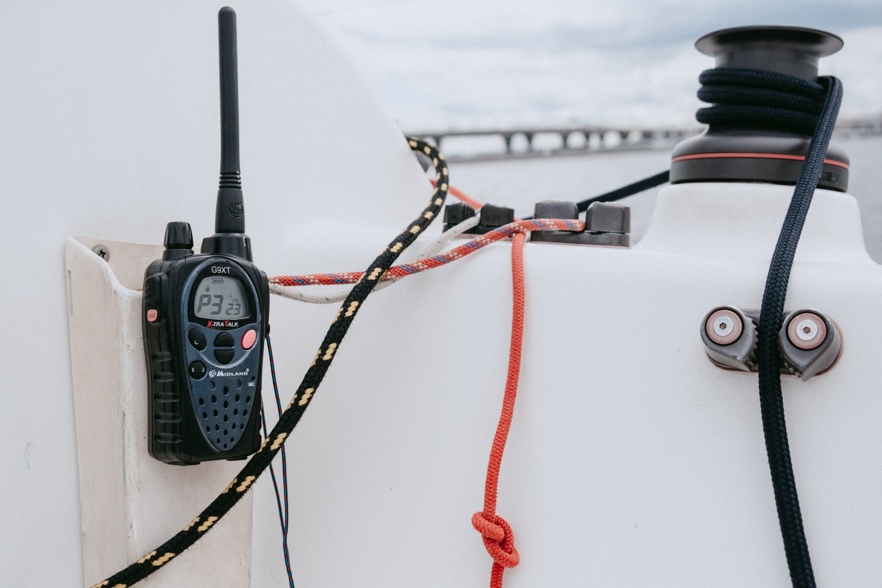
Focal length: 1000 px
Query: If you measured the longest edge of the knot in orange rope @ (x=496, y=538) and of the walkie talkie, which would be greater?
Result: The walkie talkie.
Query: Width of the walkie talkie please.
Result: 6.6 cm.
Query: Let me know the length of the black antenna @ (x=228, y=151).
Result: 14.2 cm.
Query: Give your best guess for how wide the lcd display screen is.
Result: 2.8 cm.
